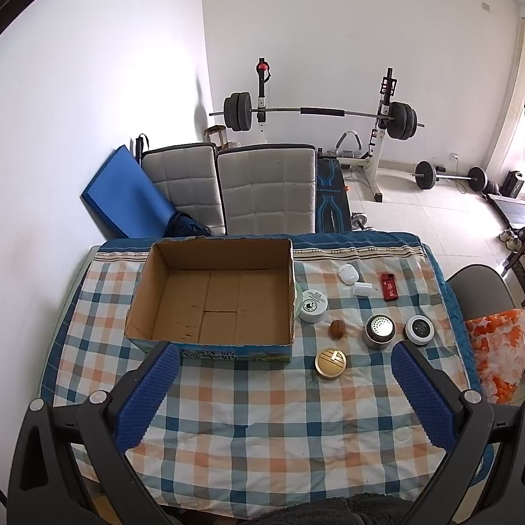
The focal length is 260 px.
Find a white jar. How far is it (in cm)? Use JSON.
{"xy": [313, 305], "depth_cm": 53.3}
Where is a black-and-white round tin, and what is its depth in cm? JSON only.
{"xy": [419, 330], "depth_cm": 49.5}
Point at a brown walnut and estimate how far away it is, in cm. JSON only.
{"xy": [338, 328], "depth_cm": 51.1}
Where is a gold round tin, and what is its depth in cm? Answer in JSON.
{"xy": [330, 362], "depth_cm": 46.2}
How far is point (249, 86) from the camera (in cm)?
171.0
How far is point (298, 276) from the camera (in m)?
0.614
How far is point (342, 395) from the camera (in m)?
0.437
